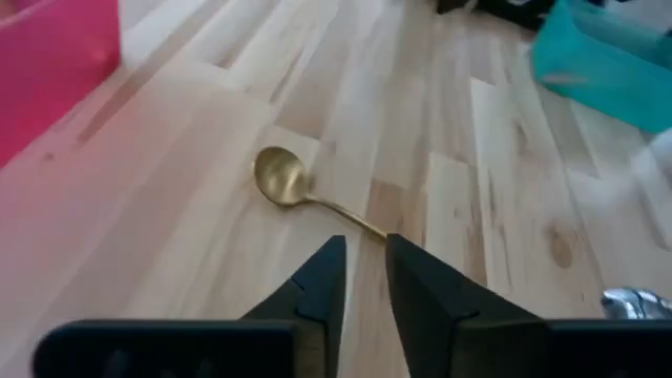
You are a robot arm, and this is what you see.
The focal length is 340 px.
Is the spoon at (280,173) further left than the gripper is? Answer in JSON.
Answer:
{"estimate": true}
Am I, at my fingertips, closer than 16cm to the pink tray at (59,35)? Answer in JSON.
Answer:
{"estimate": false}
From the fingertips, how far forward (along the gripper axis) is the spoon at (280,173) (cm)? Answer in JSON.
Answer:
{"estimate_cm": 10.7}
